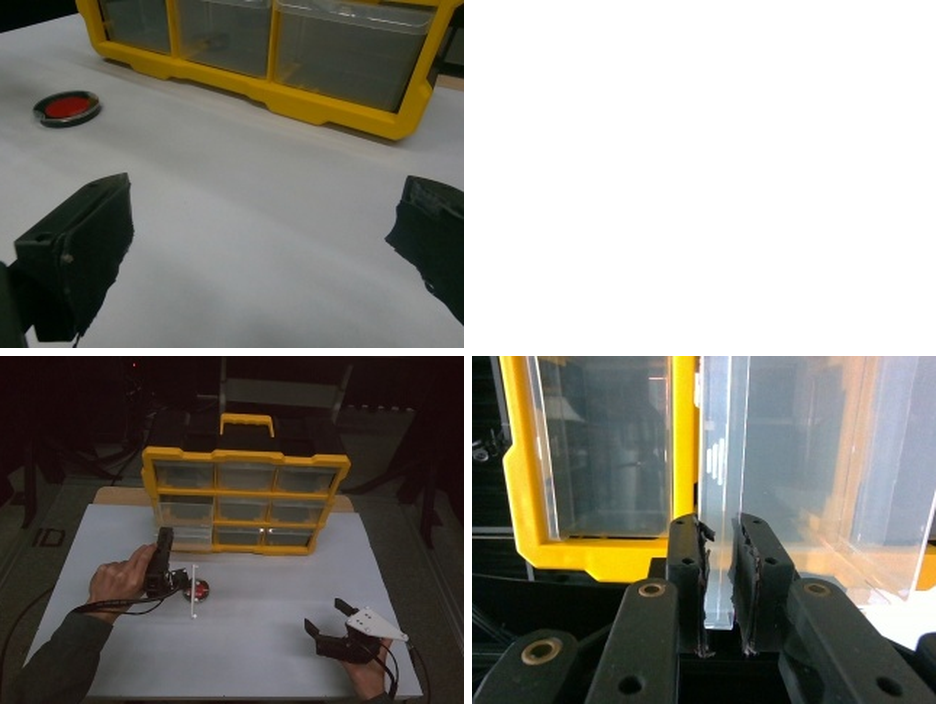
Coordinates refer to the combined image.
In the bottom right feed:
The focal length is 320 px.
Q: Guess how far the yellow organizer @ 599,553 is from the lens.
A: about 7.6 inches
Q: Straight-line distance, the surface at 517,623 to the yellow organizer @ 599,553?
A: about 52.0 inches
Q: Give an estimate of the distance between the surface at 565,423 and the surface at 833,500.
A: about 6.5 inches
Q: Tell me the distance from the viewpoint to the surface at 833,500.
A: about 7.5 inches
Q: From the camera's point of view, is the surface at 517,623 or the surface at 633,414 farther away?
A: the surface at 517,623
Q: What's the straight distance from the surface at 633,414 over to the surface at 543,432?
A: about 2.1 inches
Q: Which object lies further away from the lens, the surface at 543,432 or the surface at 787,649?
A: the surface at 543,432
